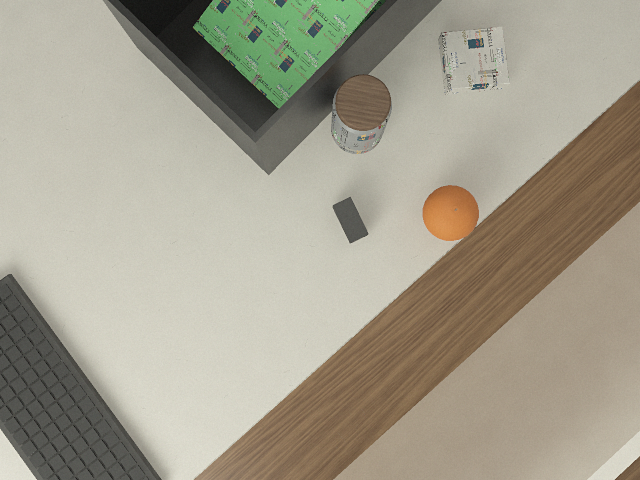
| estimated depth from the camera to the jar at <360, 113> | 89.6 cm. |
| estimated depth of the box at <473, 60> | 102.6 cm. |
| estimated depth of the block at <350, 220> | 101.0 cm. |
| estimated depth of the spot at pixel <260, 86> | 96.9 cm. |
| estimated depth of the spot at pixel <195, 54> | 105.3 cm. |
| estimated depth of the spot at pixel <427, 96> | 105.2 cm. |
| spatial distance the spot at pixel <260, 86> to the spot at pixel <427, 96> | 24.3 cm. |
